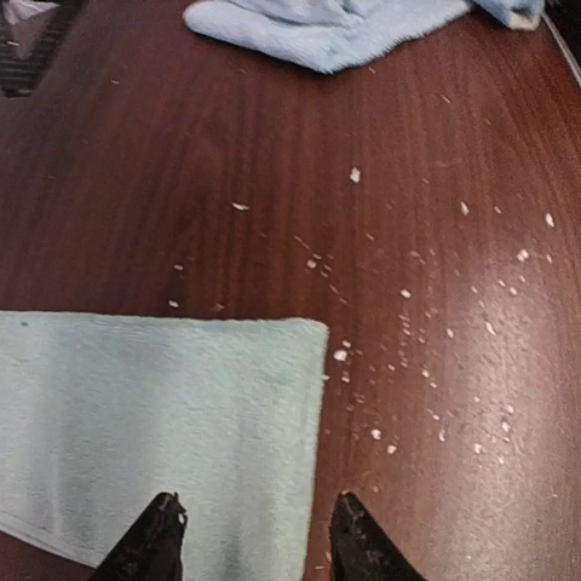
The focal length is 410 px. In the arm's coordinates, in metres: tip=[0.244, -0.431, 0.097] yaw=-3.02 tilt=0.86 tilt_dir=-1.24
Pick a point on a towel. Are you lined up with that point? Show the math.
Towel: pixel (58, 418)
Spot straight below the gripper: (297, 494)
Offset right in the picture ~ -0.118 m
Offset up in the picture ~ 0.032 m
Picture right, in the arm's axes = (cos(yaw), sin(yaw)) = (cos(-3.02), sin(-3.02)) = (-0.993, -0.121)
Picture up, in the arm's axes = (-sin(yaw), cos(yaw)) = (0.121, -0.993)
Move = offset right * picture right + offset up * picture up = -0.118 * (-0.993, -0.121) + 0.032 * (0.121, -0.993) = (0.121, -0.017) m
Goal = tip + move = (0.244, -0.431) + (0.121, -0.017) = (0.365, -0.448) m
Length of the move = sqrt(0.121**2 + (-0.017)**2) = 0.122 m
Lined up (within 0.02 m)? 0.122 >= 0.02, so no
